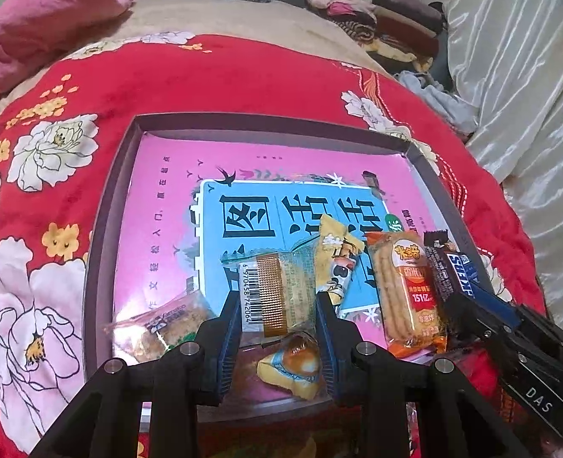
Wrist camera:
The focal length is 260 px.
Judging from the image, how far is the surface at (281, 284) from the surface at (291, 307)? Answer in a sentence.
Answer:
The surface at (281, 284) and the surface at (291, 307) are 12 mm apart.
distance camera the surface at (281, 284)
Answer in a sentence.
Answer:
The surface at (281, 284) lies at roughly 112 mm from the camera.
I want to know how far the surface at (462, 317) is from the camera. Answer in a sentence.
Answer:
The camera is separated from the surface at (462, 317) by 135 mm.
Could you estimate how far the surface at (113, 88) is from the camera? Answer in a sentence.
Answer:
The photo places the surface at (113, 88) at a depth of 241 mm.
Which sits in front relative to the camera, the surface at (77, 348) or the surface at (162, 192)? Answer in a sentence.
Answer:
Of the surface at (162, 192) and the surface at (77, 348), the one nearer the lens is the surface at (77, 348).
